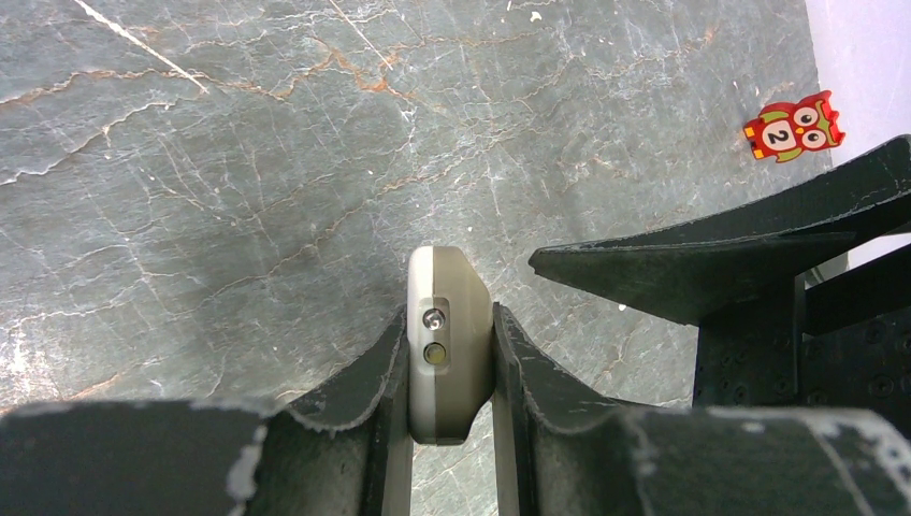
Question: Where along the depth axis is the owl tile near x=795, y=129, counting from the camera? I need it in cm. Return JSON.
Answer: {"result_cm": 42.1}

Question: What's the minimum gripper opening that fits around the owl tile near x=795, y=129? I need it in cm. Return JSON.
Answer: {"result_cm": 4.9}

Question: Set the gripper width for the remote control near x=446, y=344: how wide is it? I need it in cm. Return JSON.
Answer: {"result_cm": 2.0}

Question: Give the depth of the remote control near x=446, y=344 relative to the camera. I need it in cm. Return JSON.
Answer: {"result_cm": 10.7}

